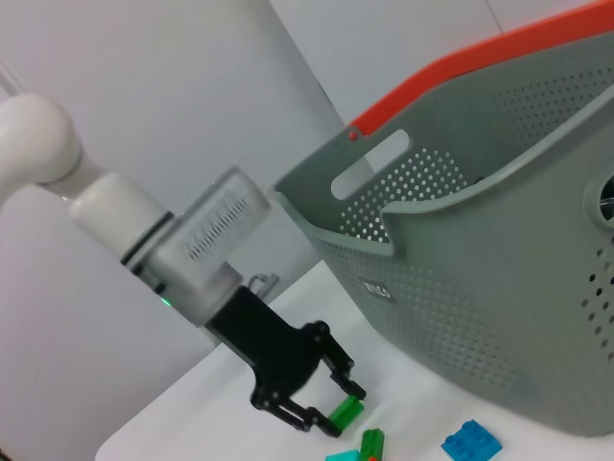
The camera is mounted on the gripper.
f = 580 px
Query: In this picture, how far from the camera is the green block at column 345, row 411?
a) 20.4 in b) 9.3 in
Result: a)
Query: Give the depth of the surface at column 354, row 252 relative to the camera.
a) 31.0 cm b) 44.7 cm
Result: b)
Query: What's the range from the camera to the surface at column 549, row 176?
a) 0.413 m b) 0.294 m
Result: b)
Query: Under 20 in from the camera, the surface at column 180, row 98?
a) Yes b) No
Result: b)
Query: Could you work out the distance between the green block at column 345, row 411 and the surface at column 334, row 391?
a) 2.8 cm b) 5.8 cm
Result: b)
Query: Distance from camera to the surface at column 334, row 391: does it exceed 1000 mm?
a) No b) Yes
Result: a)
